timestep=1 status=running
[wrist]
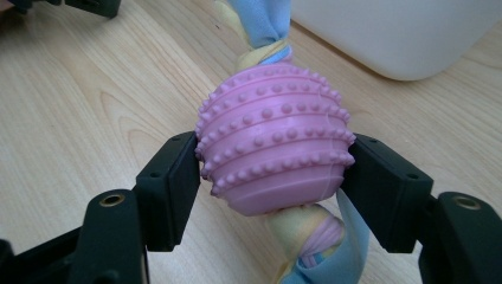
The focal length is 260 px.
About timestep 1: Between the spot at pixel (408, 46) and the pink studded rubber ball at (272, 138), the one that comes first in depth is the pink studded rubber ball at (272, 138).
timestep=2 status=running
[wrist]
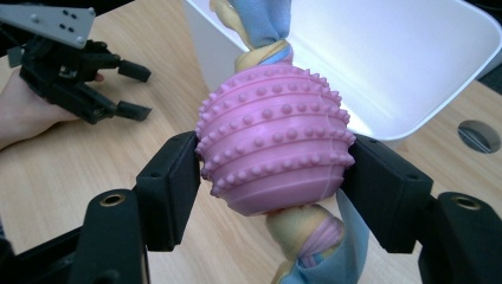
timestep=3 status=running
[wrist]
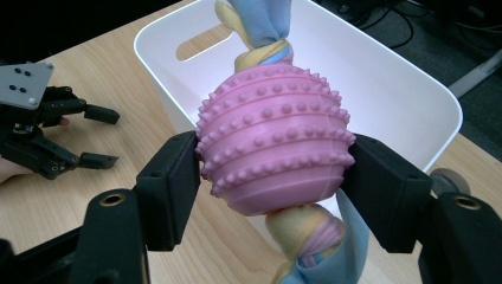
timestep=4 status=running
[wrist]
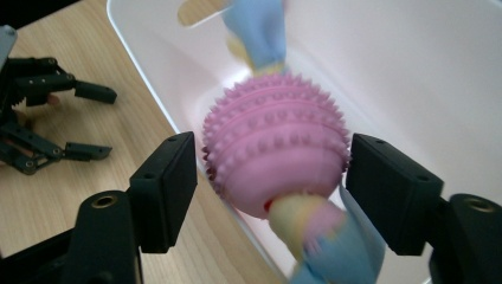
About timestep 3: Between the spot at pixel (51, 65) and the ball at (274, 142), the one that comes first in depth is the ball at (274, 142).
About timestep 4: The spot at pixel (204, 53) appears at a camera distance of 257mm.
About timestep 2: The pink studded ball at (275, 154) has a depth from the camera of 76mm.
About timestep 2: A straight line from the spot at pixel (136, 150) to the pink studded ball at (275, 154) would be 291mm long.
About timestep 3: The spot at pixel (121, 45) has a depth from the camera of 444mm.
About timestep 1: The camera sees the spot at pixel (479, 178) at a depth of 152mm.
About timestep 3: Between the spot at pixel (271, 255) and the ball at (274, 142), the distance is 242mm.
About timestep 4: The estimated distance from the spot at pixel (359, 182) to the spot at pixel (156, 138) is 242mm.
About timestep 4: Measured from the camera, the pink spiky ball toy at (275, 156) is 78mm away.
